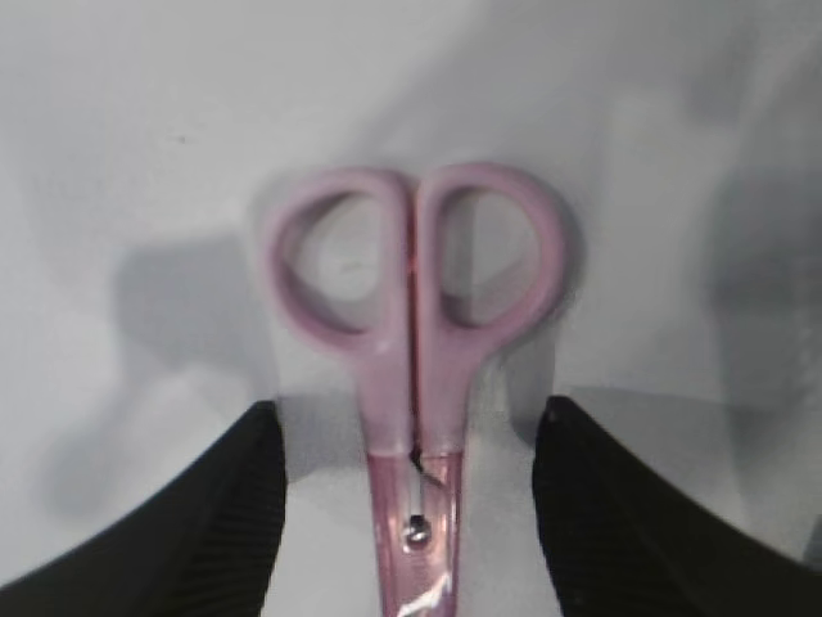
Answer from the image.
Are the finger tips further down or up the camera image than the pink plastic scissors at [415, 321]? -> Down.
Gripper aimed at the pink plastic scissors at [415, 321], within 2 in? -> Yep.
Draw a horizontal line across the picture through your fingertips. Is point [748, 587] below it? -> Yep.
